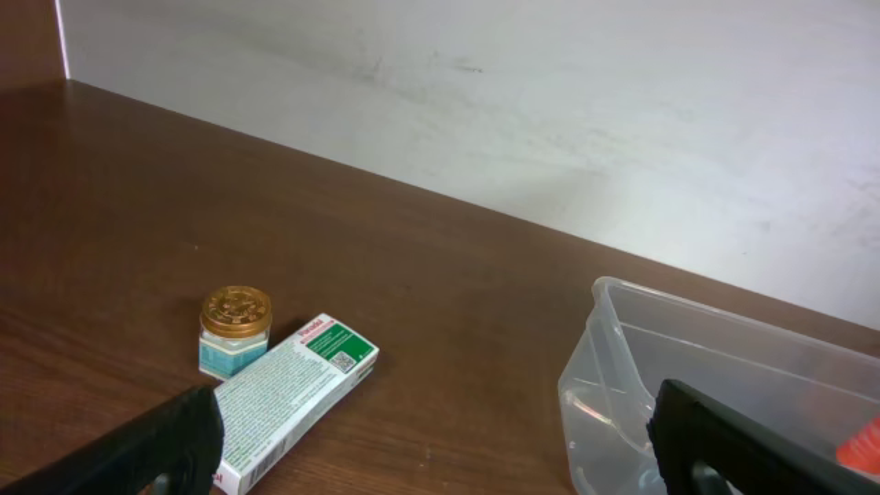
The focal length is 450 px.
Measured from the gripper fingertips, where does the gold lid sit? Use cm and the camera axes x forward, y left, z up, and give x, y, z.
(17.1, 12.2, -0.2)
